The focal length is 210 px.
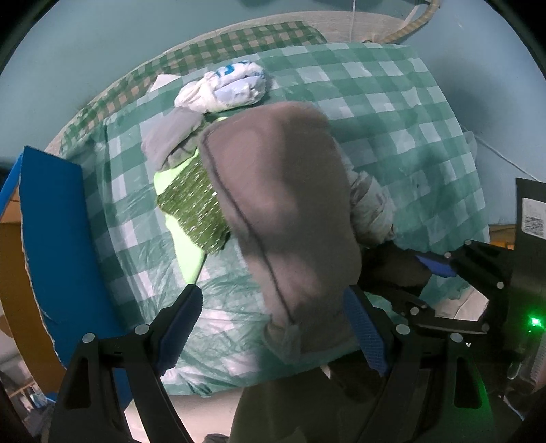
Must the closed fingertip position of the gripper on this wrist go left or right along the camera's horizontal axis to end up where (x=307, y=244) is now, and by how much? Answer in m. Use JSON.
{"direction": "right", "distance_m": 0.026}

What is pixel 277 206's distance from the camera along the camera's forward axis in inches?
5.89

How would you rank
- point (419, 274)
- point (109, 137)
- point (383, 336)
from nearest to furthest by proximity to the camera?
point (383, 336) → point (419, 274) → point (109, 137)

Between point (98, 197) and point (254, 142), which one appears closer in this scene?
point (254, 142)

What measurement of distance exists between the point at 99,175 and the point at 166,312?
233 mm

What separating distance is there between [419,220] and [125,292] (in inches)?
14.10

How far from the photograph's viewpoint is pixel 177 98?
17.1 cm

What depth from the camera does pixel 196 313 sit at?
0.102 metres

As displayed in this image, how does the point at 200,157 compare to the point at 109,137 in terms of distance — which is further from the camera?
the point at 109,137

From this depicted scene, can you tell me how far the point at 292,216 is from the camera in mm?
149

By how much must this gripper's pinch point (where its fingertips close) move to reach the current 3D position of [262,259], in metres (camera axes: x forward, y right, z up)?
(0.021, -0.006, 0.013)

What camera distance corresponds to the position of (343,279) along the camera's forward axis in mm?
144

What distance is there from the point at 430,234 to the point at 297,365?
0.222 m

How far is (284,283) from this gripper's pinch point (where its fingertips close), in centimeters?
2.1

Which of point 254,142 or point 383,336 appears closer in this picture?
point 383,336

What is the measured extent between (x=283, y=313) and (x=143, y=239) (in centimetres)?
16.6

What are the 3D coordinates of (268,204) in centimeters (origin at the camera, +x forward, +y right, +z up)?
(15.0, -0.3, 1.8)

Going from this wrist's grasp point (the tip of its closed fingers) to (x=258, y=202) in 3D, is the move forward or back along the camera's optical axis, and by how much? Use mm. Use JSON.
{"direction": "forward", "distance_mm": 20}

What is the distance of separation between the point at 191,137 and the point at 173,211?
2.95 inches

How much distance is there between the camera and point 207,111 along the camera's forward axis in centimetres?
18.8

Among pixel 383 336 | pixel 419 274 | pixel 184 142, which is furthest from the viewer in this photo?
pixel 184 142

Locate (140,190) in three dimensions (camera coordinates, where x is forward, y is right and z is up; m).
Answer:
(0.199, -0.148, 0.044)

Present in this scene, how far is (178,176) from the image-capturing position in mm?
162

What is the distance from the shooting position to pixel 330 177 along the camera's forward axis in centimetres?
14.9

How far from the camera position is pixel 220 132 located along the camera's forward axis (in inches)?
5.85

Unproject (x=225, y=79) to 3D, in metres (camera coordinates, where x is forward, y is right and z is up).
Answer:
(0.160, -0.045, 0.145)

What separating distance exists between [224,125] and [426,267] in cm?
20.9
